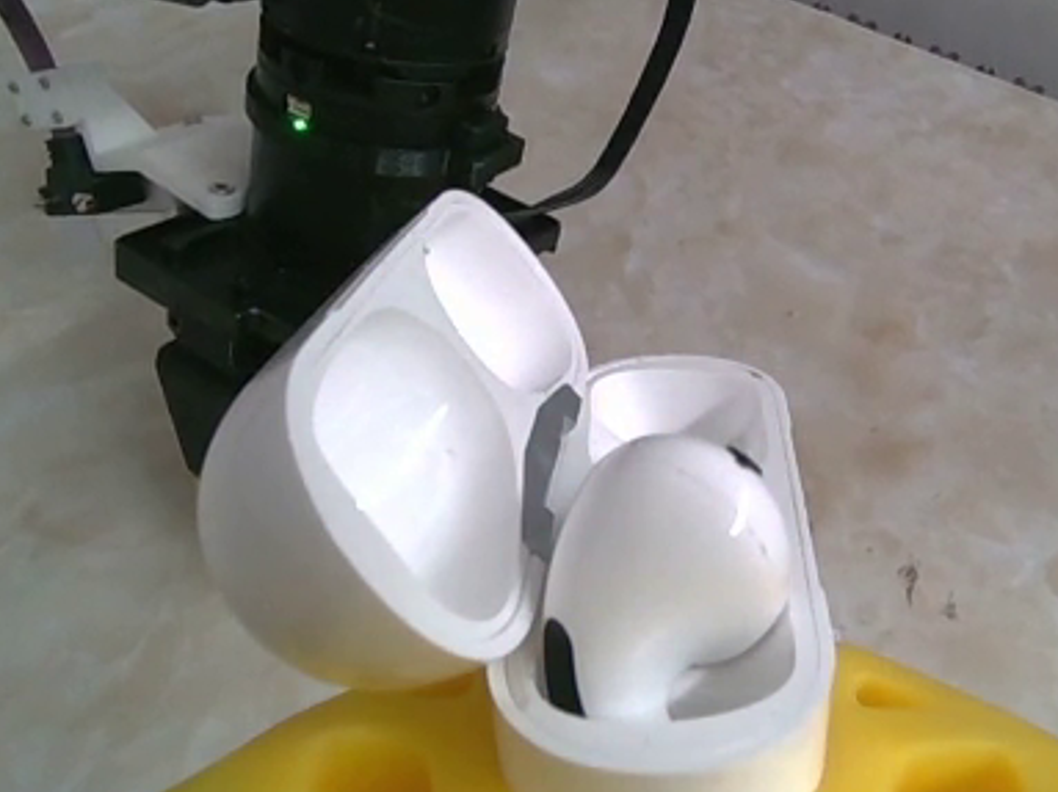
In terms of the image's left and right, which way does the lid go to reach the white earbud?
right
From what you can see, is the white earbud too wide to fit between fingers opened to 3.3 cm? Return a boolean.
false
